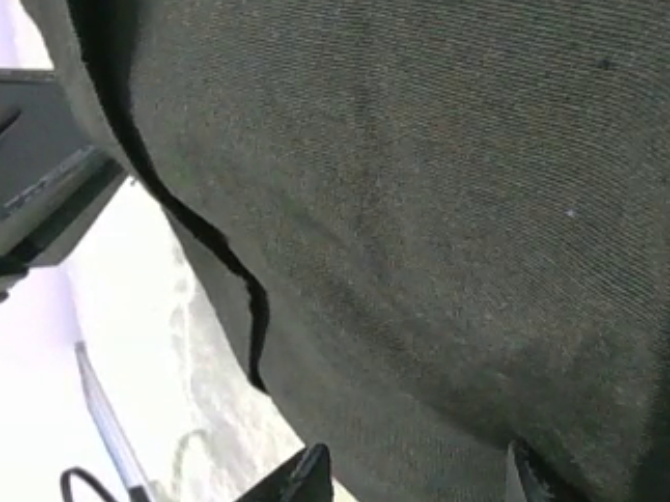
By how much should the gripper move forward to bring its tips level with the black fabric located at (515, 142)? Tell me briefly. Estimated 1.5 centimeters.
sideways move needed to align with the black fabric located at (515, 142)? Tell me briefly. For the black fabric located at (515, 142): 1.5 centimeters right.
